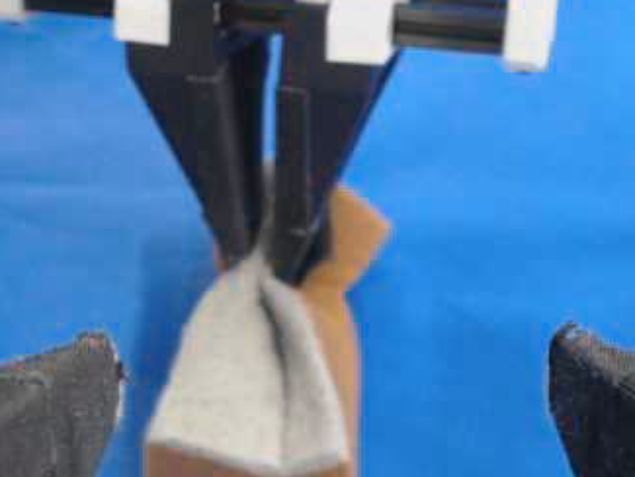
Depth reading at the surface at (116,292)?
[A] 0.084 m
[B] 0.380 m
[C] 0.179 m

B

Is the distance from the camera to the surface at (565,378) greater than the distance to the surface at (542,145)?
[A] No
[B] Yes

A

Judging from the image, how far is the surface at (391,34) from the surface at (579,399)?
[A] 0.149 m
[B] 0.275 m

A

